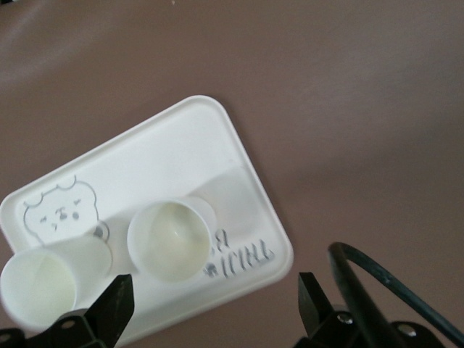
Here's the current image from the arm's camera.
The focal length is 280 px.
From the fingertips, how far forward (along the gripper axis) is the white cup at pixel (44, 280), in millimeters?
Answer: Approximately 102 millimeters.
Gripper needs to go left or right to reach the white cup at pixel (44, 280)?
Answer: Left.
